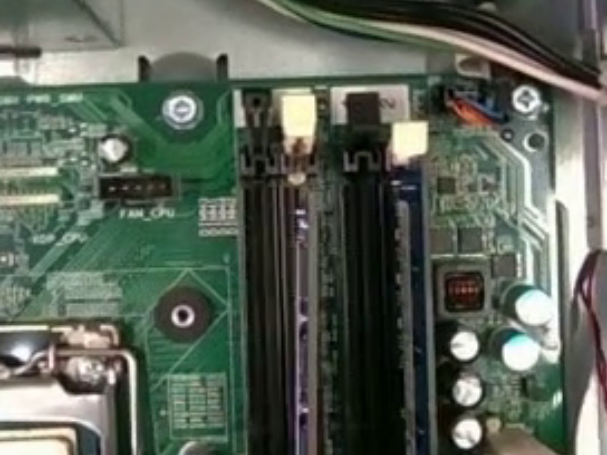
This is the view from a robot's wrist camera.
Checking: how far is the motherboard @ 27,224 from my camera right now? approximately 18.6 cm
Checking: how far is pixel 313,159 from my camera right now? approximately 17.9 cm
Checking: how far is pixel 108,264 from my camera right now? approximately 18.7 cm
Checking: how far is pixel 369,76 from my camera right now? approximately 19.0 cm
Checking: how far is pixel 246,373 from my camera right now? approximately 18.7 cm
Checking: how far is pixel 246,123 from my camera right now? approximately 18.5 cm
